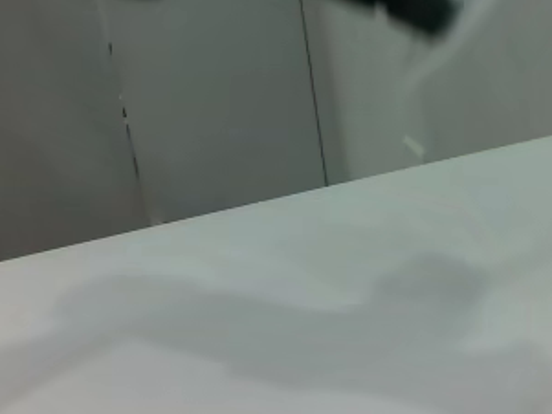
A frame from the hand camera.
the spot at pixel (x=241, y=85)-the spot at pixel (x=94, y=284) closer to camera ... the spot at pixel (x=94, y=284)
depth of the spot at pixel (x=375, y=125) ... 5.5 ft
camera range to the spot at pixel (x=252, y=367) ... 2.0 ft
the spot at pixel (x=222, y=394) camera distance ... 2.0 ft
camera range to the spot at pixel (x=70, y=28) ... 6.0 ft
